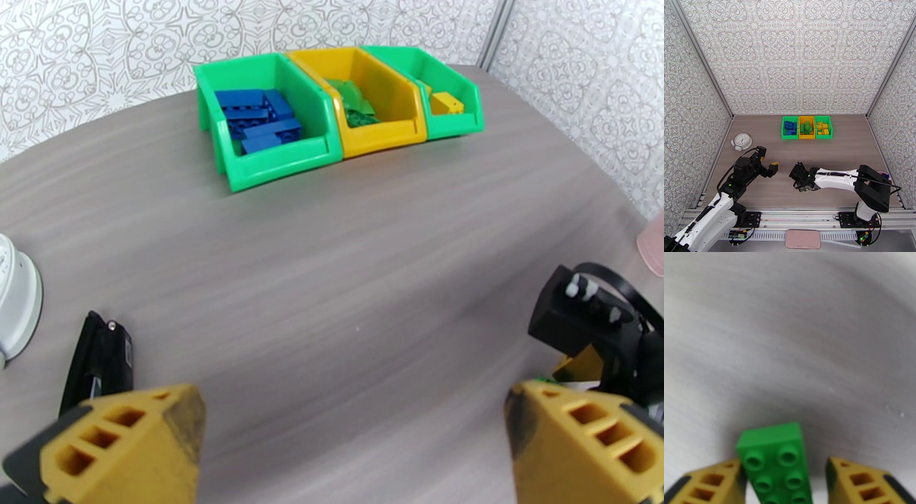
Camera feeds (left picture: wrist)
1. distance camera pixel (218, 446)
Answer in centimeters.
19.2cm
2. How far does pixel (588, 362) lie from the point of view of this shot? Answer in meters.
0.220m
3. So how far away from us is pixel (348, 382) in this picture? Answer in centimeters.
24.0cm
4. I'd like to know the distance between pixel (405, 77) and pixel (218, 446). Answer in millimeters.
431mm
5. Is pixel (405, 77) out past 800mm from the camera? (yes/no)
No
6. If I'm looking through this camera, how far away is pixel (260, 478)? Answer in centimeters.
18.3cm
